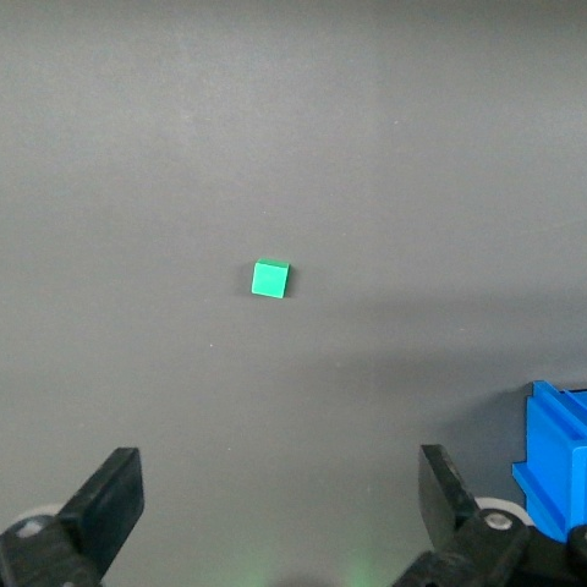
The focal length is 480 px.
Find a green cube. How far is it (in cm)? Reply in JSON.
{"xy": [272, 272], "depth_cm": 53.9}
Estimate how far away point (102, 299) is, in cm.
57.8
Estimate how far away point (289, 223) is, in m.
0.556
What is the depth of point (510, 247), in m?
0.562
